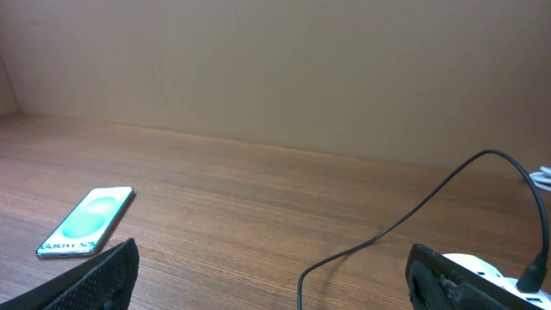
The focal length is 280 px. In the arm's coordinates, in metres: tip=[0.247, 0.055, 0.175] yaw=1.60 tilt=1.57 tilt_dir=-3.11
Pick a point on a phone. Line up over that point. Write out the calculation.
Phone: at (75, 239)
Where the gripper would land: below the image
Gap right in the image ~ -0.244 m
Gap up in the image ~ 0.197 m
Image right, in the arm's axes = (cos(yaw), sin(yaw)) = (cos(1.60), sin(1.60)) = (-0.029, 1.000)
Image up, in the arm's axes = (-sin(yaw), cos(yaw)) = (-1.000, -0.029)
Move = gap right * image right + gap up * image up = -0.244 * (-0.029, 1.000) + 0.197 * (-1.000, -0.029) = (-0.190, -0.250) m
New position = tip + move = (0.247, 0.055) + (-0.190, -0.250) = (0.057, -0.195) m
Distance to move = sqrt((-0.190)**2 + (-0.250)**2) = 0.314 m
Already lined up (within 0.02 m)? 0.314 >= 0.02, so no
